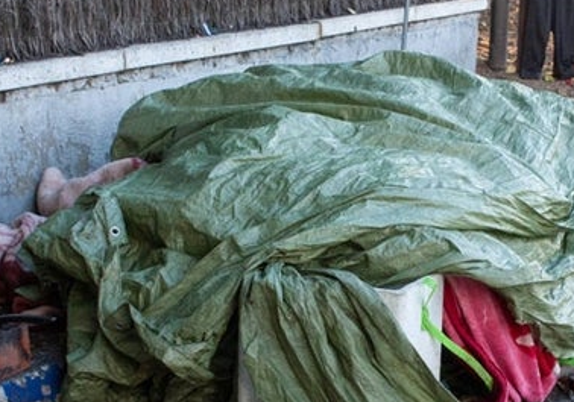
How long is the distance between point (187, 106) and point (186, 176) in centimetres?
102

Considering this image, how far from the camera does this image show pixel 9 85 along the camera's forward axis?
6.61 metres

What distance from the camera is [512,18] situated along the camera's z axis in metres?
16.8

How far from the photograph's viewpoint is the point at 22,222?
6.57 metres

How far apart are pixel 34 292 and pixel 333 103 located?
159 centimetres

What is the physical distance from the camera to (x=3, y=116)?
262 inches

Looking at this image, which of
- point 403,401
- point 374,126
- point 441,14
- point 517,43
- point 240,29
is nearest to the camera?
point 403,401

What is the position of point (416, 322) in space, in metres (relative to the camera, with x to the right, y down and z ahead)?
(0.49, 0.46, 5.42)

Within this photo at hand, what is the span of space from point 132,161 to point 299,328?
5.69 feet

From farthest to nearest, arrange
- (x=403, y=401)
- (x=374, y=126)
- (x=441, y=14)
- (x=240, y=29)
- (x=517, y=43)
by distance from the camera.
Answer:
(x=517, y=43) > (x=441, y=14) > (x=240, y=29) > (x=374, y=126) > (x=403, y=401)

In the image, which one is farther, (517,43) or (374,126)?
(517,43)

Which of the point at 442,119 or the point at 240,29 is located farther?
the point at 240,29

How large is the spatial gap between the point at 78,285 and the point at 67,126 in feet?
4.58

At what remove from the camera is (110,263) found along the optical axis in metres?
5.64

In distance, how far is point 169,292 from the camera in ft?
18.0

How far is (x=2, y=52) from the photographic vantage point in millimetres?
6646

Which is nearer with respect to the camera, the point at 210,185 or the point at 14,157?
the point at 210,185

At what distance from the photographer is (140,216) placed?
579cm

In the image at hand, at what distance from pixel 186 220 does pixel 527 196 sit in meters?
1.43

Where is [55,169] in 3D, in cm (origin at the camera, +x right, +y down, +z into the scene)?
(-111, -15, 692)

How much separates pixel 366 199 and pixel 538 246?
89 cm

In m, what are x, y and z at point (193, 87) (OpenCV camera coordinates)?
(-0.45, -0.55, 6.95)

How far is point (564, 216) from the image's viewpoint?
6.12m
